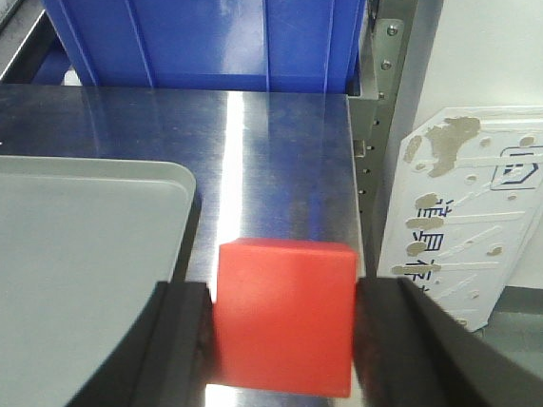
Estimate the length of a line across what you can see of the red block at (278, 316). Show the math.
True span: about 3.2 cm
Edge pixels: (213, 312), (353, 321)
Apparent span = sqrt((353 - 213)^2 + (321 - 312)^2) = 140 px
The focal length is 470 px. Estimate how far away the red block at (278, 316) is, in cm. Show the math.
Depth = focal length * true span / apparent span = 470 * 3.2 / 140 = 10.7 cm
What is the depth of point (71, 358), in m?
0.300
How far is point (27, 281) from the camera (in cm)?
34.2
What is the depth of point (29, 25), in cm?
64.4
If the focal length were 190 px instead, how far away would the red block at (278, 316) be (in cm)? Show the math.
Depth = focal length * true span / apparent span = 190 * 3.2 / 140 = 4.3 cm
